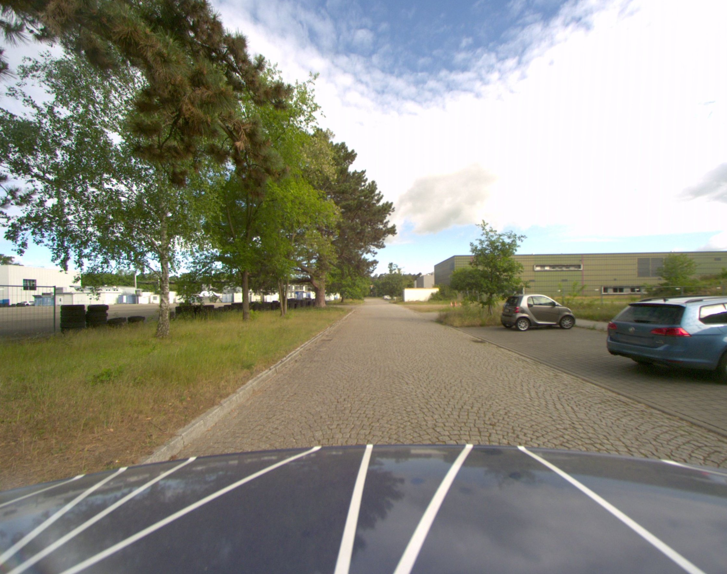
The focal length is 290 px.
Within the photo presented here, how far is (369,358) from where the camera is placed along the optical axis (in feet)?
25.9

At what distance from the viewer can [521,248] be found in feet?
53.9

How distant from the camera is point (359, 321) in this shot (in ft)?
63.4

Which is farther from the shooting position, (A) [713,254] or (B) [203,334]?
(A) [713,254]

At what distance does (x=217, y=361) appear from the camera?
5785mm

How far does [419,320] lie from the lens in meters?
19.6

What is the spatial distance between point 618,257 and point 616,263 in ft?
5.00

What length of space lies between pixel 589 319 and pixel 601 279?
6575cm

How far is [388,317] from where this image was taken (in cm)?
2209

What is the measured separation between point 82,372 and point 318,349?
19.0ft

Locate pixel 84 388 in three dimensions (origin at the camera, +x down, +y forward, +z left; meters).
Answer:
(1.45, 4.29, 3.98)

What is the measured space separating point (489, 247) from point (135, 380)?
52.9 feet

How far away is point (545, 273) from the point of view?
217ft

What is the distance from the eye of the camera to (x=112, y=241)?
8.99 meters

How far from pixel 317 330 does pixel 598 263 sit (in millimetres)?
76844

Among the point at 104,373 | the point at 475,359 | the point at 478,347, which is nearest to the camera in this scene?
the point at 104,373

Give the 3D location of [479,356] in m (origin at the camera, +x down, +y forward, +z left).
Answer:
(1.92, 7.93, -3.20)

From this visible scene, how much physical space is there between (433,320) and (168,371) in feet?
55.4

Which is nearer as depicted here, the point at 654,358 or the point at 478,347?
the point at 654,358

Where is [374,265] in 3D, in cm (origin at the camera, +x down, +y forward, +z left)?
(-232, 3323, -139)

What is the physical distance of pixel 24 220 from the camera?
7.81 metres

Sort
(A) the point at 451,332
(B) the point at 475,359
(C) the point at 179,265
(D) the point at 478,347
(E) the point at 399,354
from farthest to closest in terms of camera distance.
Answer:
(A) the point at 451,332
(D) the point at 478,347
(C) the point at 179,265
(E) the point at 399,354
(B) the point at 475,359

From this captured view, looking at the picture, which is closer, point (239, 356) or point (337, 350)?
point (239, 356)
